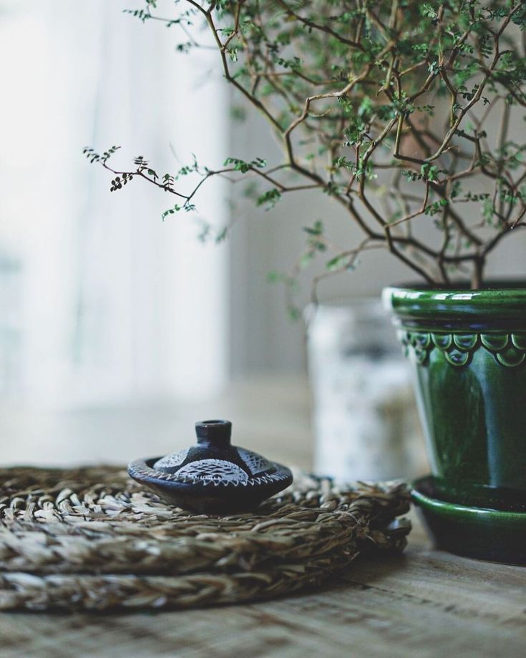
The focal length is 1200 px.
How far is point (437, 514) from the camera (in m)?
0.735
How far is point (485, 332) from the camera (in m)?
0.694
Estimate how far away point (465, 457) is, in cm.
71.6
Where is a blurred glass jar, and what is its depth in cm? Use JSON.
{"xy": [362, 395], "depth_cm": 107.1}
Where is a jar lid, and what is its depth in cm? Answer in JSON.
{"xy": [212, 474], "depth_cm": 66.7}
